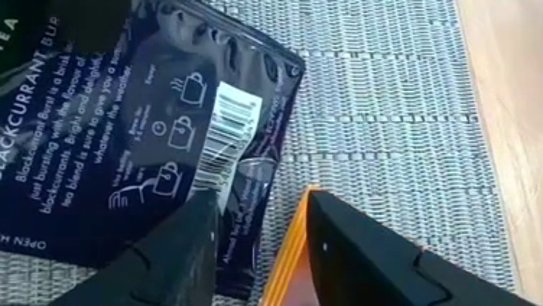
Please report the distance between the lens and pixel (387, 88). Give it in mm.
about 157 mm
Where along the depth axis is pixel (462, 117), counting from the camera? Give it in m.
about 0.164 m
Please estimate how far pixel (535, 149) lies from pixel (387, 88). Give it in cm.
about 5.9 cm
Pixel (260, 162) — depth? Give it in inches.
about 5.0 in
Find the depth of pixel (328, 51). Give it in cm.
about 15.2 cm
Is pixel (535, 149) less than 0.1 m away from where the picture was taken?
no
